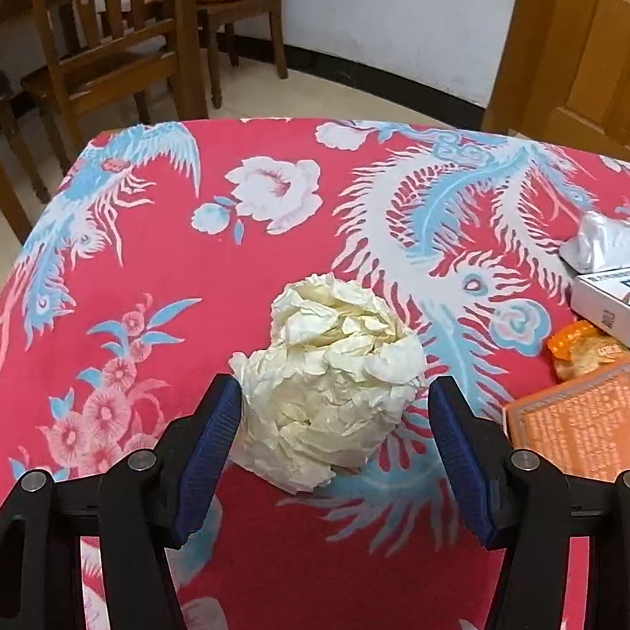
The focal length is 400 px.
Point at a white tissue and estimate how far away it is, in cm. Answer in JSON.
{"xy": [338, 375], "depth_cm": 11.4}
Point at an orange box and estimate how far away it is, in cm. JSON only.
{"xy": [596, 424], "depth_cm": 9.3}
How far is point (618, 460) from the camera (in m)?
0.084
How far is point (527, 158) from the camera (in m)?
0.286
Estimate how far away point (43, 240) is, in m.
0.194
